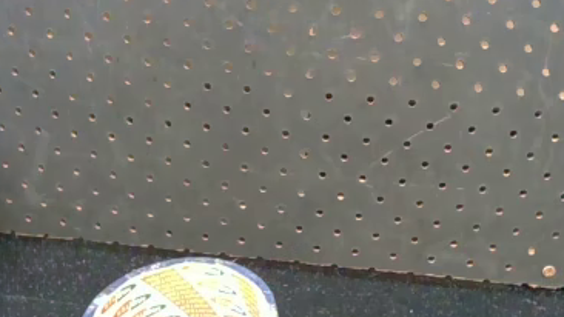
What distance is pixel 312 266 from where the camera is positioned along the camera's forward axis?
0.35 meters

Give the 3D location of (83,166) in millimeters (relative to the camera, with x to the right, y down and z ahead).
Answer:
(-137, 6, 361)

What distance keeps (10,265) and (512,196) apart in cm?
33.6

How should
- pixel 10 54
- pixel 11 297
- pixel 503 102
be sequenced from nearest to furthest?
pixel 503 102
pixel 11 297
pixel 10 54

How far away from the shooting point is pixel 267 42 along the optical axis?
31.5 cm

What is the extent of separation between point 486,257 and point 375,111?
0.407 feet

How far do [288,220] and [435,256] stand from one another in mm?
102

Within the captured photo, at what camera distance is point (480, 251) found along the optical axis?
1.070 ft

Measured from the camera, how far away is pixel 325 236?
0.34 metres

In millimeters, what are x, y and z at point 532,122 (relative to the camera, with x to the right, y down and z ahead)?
(154, -22, 299)

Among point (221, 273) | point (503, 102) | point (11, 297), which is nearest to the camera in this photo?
point (221, 273)

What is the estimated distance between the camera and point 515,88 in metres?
0.30

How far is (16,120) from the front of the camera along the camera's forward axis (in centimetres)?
36.1

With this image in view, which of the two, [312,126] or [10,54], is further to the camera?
[10,54]

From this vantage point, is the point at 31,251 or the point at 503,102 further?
the point at 31,251

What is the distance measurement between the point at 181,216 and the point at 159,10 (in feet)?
0.45

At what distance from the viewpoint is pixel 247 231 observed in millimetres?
352

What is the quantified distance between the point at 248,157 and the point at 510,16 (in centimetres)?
18.2

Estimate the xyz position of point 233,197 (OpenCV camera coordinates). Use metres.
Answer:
(-0.032, 0.027, 0.347)

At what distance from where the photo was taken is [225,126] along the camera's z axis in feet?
1.10

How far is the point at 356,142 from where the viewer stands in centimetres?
32.2

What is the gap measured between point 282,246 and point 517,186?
16.0 cm

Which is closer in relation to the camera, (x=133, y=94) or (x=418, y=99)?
(x=418, y=99)
